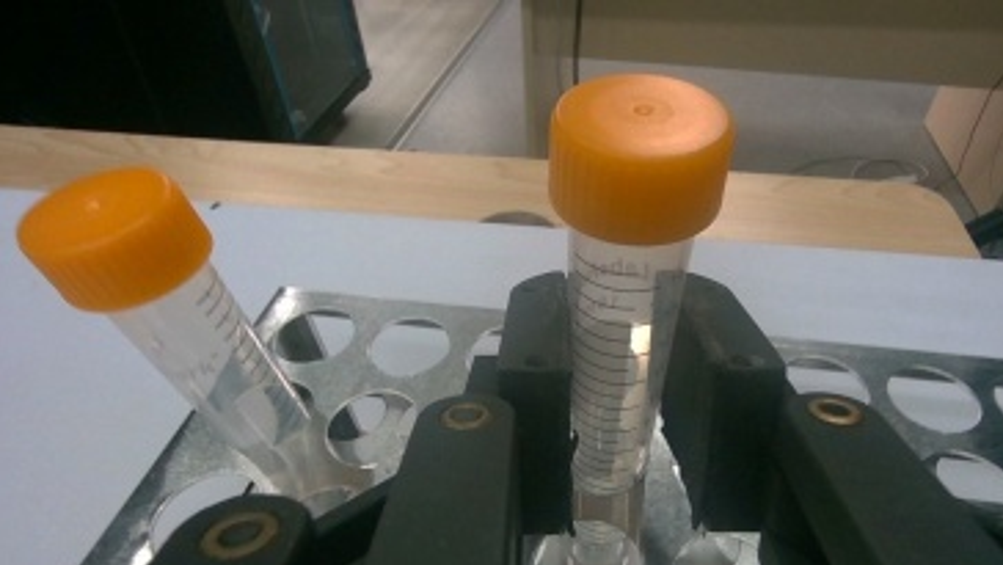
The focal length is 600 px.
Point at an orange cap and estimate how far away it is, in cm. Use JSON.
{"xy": [111, 235], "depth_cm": 8.0}
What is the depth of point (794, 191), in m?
0.360
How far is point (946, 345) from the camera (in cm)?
24.7
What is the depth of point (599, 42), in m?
1.335
